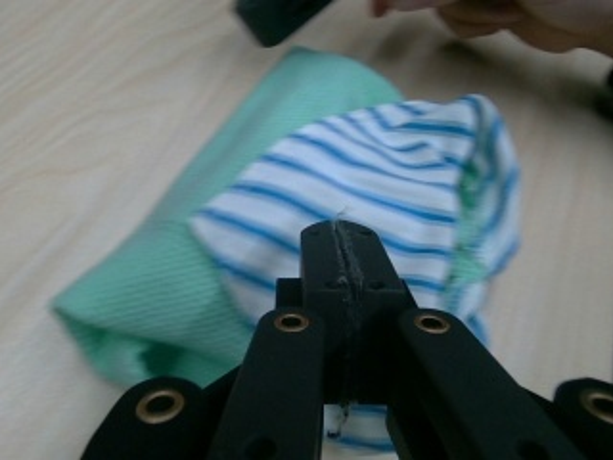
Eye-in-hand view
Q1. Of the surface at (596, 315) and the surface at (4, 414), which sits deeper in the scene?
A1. surface at (596, 315)

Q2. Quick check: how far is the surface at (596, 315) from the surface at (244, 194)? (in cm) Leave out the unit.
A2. 17.3

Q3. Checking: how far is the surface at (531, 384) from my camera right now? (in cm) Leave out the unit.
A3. 17.0

